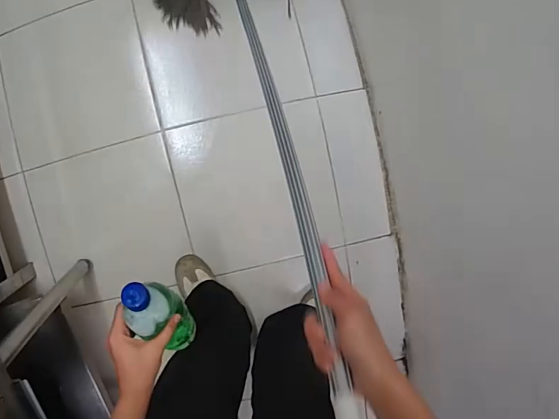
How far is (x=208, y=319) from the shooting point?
0.961 metres

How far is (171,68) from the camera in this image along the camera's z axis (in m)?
1.027

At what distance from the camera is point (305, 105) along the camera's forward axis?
1100mm

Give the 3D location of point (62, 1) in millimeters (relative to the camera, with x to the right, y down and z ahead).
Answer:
(-557, -572, 952)

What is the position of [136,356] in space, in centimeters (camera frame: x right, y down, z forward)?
(-17.5, 18.2, 49.4)

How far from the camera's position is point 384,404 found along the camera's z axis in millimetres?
367

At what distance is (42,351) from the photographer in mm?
829

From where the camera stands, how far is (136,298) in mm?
452

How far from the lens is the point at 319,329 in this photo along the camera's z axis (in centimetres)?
42.0

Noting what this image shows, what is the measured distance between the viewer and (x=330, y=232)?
45.43 inches

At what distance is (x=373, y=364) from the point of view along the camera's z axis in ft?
1.233

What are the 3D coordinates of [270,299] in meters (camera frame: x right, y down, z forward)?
(-0.021, 0.237, 1.130)
